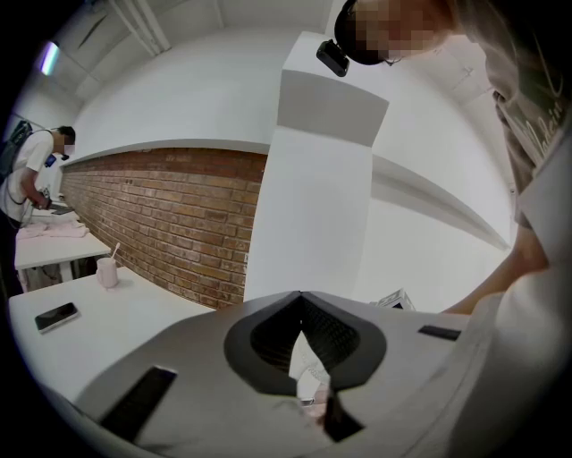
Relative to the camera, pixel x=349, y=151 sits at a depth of 47 centimetres.
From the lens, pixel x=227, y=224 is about 62 centimetres away.
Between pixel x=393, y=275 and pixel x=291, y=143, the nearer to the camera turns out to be pixel x=291, y=143.
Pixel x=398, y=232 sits 68 centimetres from the camera.
